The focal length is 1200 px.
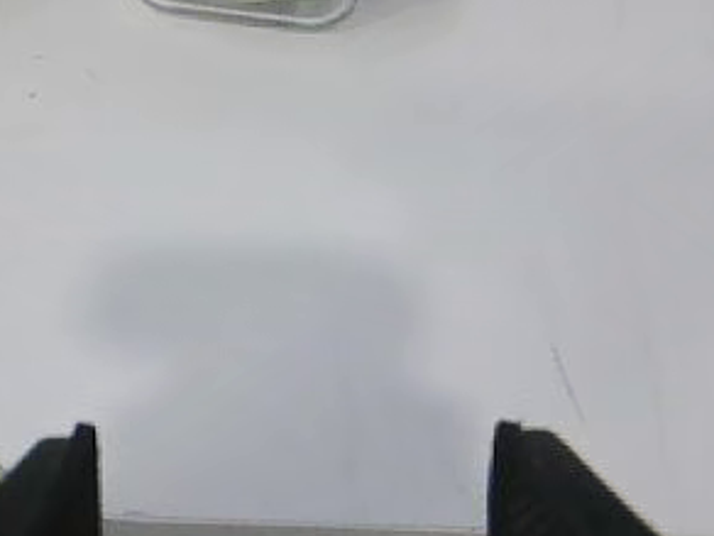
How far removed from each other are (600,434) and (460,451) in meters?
0.04

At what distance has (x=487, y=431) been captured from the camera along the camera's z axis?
34.5 cm

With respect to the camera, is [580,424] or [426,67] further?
[426,67]

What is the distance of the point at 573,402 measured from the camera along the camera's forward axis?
35.3 cm

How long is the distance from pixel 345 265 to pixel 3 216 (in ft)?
0.36

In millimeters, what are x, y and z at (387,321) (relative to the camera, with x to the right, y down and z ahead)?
(9, 16, 365)

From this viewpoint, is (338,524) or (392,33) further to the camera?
(392,33)

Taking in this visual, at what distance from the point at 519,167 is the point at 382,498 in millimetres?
130

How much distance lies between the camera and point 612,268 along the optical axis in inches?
15.01

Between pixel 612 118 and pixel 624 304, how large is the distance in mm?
78

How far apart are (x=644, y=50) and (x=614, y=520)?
14.31 inches

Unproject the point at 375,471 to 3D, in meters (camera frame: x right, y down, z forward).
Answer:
(0.005, 0.057, 0.336)

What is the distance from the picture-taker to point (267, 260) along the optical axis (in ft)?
1.23

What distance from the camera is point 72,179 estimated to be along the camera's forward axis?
390mm

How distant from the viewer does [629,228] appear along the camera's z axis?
1.282 feet

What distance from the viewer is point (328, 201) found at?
0.39 metres

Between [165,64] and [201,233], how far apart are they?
77 mm

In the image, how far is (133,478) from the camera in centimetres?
33.0

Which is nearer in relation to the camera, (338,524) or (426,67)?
(338,524)

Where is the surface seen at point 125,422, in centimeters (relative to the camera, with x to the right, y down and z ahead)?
(-6.6, 4.4, 34.0)

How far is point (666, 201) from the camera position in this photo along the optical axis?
39.8 cm
